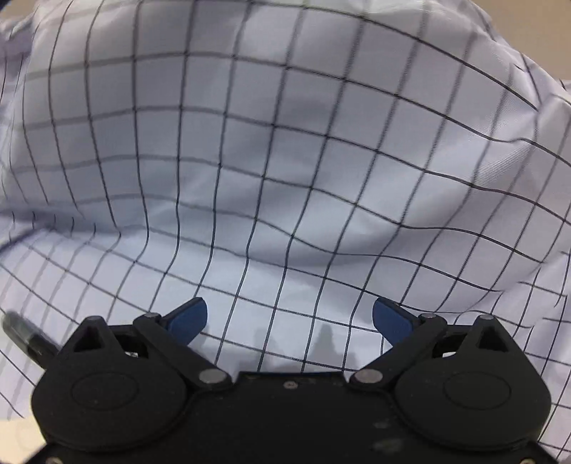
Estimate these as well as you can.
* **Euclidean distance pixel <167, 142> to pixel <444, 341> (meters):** 0.20
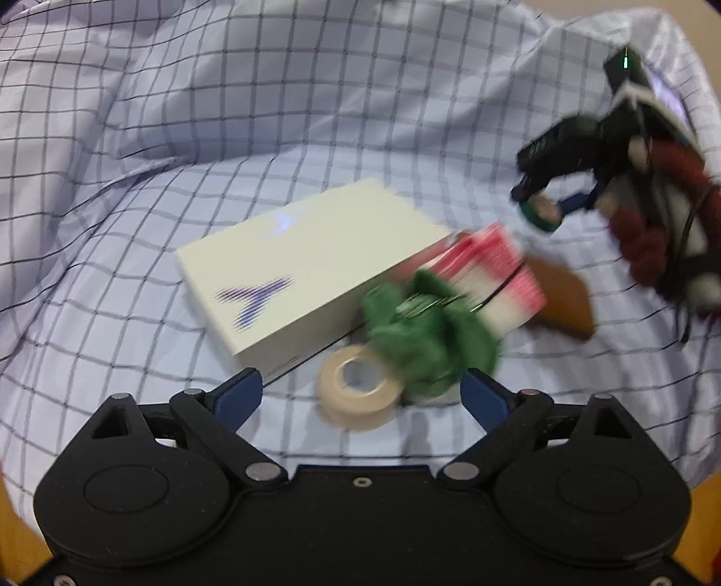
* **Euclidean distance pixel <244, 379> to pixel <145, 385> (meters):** 0.13
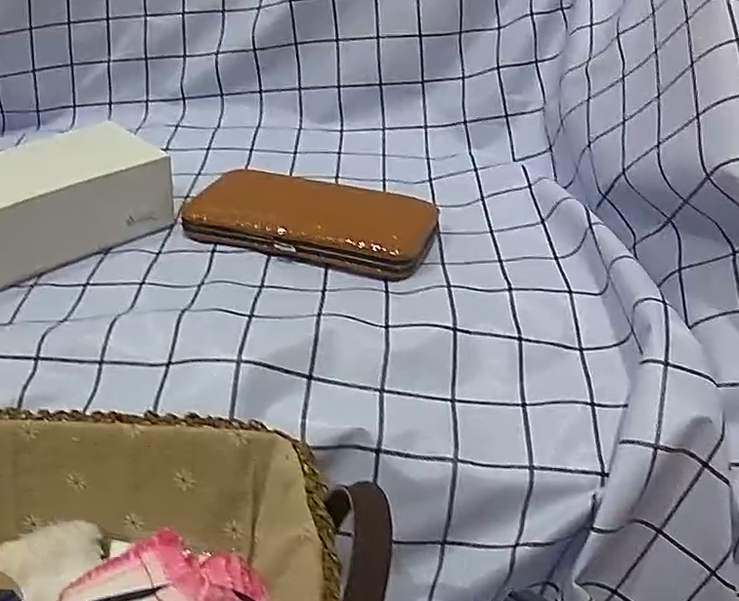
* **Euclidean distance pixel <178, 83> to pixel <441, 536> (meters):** 0.47
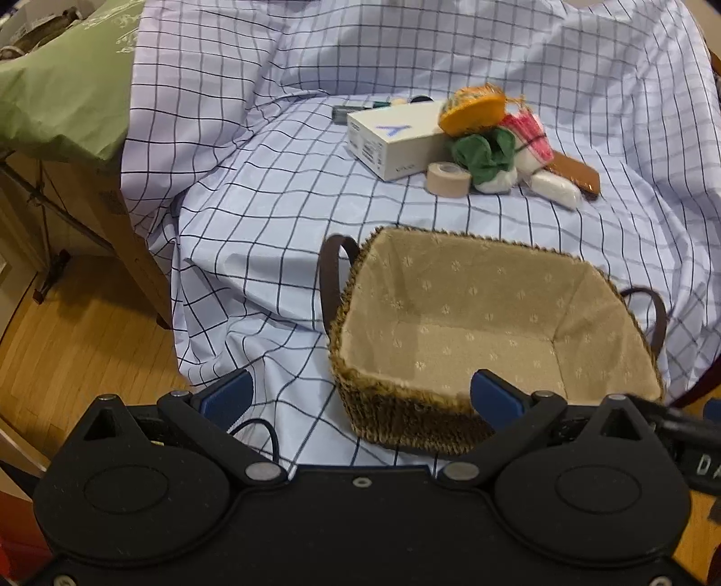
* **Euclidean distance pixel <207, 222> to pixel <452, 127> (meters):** 0.29
